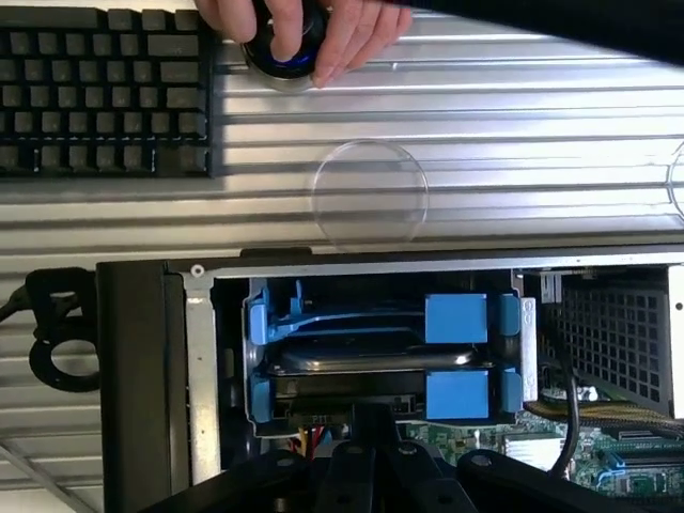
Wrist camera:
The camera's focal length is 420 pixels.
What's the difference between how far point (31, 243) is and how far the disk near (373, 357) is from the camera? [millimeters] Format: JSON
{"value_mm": 144}
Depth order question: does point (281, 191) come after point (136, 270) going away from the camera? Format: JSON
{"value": true}
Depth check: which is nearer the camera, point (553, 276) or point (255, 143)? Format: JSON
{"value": "point (553, 276)"}
